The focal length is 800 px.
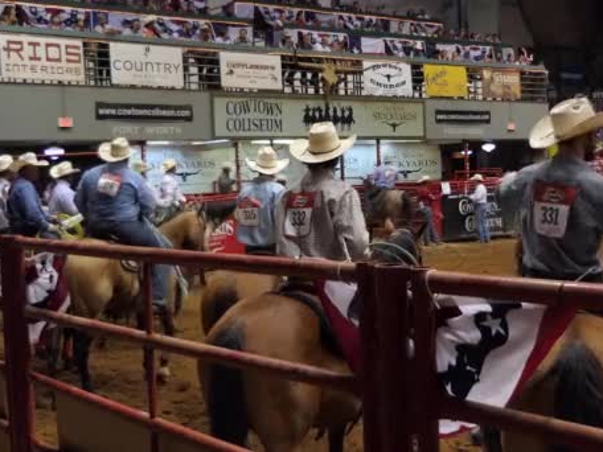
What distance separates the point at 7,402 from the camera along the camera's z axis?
3.75 meters

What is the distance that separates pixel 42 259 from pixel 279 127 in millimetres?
17204

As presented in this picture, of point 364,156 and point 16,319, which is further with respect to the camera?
point 364,156

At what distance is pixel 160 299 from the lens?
7.06 meters

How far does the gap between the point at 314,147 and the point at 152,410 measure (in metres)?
2.23

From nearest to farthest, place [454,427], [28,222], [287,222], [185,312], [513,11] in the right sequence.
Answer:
[454,427] < [287,222] < [28,222] < [185,312] < [513,11]

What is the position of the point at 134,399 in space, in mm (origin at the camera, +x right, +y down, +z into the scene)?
(-1320, 1374, 6364)

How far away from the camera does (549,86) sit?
37.7m

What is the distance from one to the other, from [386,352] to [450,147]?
27727mm

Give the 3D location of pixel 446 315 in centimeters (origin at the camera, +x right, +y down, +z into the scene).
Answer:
(36, 22, 197)

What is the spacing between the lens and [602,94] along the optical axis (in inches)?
1430

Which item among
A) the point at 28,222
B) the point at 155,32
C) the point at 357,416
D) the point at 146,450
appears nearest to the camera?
the point at 146,450

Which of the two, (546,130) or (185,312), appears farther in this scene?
(185,312)

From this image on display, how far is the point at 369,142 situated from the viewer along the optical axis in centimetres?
2456

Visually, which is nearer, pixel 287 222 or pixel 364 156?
pixel 287 222

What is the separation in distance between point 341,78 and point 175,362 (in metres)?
16.8

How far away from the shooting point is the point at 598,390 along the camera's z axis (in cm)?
257

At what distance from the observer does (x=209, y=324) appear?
5673 mm

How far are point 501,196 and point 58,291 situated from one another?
9.00ft

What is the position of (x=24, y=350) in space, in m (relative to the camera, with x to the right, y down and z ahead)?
(-1.23, 0.56, 3.61)

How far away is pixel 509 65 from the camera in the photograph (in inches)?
1055

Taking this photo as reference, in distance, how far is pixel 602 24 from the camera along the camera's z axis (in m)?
41.5

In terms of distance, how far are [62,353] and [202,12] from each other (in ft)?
67.7
